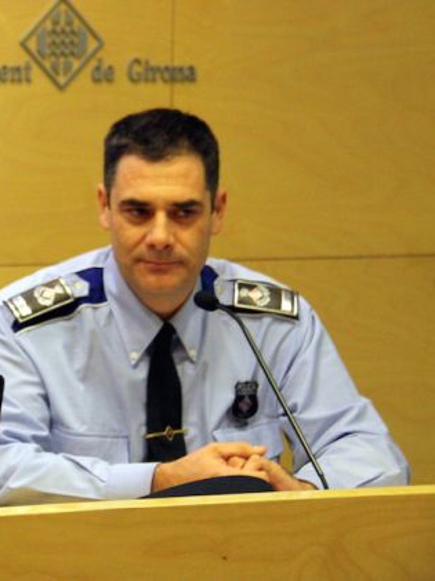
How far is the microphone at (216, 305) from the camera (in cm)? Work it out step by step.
Edge pixels: (195, 293), (329, 488)
Physical size across the line of sight ~ 29.0 cm
Size in pixels = sqrt((329 - 195)**2 + (488 - 293)**2) = 237 px
Focal length ~ 2430 px
Distance from the camera = focal length * physical size / size in pixels = 2430 * 29.0 / 237 = 297.3 cm
